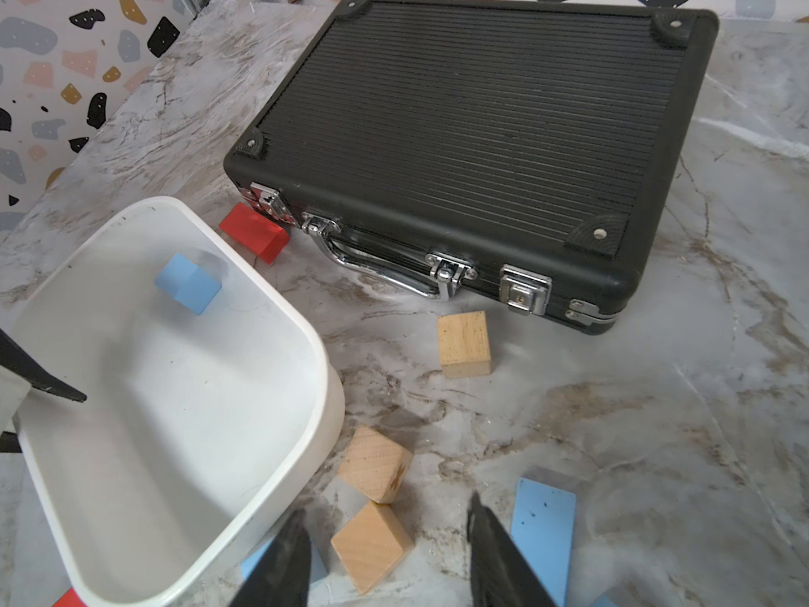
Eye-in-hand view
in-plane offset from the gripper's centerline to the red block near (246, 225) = left by 127 millimeters, then up by 3 millimeters
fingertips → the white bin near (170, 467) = 233 millimeters
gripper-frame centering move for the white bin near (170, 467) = left by 154 millimeters, then down by 120 millimeters
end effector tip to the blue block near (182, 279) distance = 258 millimeters
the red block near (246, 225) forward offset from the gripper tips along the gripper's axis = 261 millimeters
